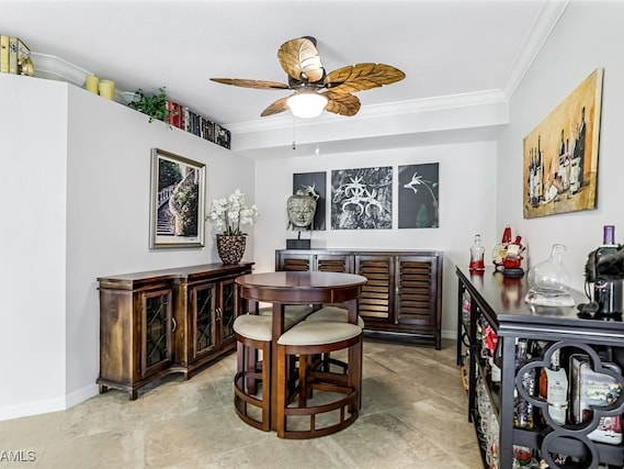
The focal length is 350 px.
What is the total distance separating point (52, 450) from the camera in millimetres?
1921

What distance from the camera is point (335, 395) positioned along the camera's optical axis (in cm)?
261

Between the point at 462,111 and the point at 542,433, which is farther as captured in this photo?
the point at 462,111

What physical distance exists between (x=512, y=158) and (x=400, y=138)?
3.71 feet

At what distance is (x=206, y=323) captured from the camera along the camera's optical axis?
3.15 metres

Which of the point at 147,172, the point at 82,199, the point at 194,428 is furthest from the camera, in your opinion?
the point at 147,172

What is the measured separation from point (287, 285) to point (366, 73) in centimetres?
133

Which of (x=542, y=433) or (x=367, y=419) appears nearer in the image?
(x=542, y=433)

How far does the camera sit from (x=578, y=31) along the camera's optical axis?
1.76m

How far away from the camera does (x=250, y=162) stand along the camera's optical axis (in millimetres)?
4820

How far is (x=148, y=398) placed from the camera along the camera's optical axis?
2.56m

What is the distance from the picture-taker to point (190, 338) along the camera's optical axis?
2.92 metres

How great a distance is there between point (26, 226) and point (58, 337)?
79 centimetres

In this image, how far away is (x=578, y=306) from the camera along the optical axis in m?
1.21

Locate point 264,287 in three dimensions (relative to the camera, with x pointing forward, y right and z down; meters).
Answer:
(2.09, -0.29, 0.32)

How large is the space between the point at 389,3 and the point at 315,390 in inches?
105

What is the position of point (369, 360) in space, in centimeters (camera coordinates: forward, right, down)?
(328, 54, 120)

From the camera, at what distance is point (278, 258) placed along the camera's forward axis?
4.22m

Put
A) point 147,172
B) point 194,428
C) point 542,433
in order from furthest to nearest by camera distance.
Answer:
point 147,172, point 194,428, point 542,433

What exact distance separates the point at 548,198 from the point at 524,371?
1312mm

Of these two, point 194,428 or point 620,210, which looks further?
point 194,428

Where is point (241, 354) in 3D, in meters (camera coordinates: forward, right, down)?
(2.44, -0.50, 0.85)

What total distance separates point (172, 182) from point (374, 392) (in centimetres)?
264
